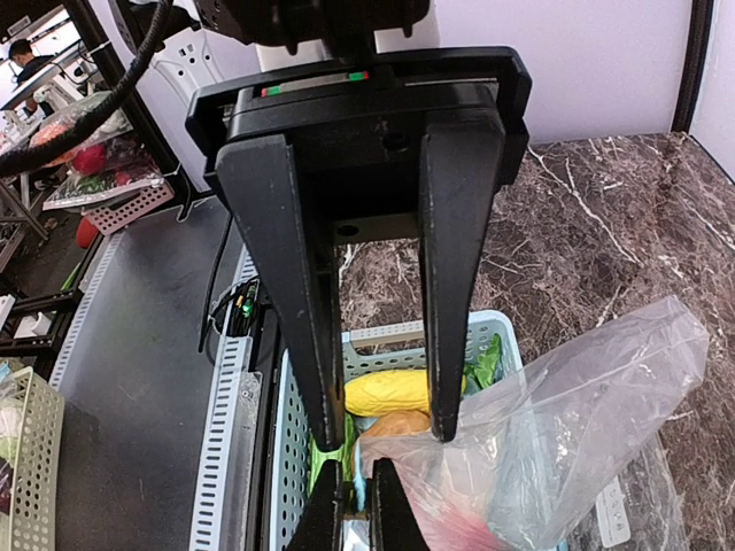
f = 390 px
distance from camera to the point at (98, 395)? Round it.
48cm
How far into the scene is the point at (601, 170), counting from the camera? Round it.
52cm
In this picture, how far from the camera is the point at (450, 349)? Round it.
9cm
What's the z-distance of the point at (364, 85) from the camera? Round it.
9cm
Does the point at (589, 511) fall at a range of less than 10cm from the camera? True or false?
False
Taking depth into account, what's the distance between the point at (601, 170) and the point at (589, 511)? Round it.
49cm
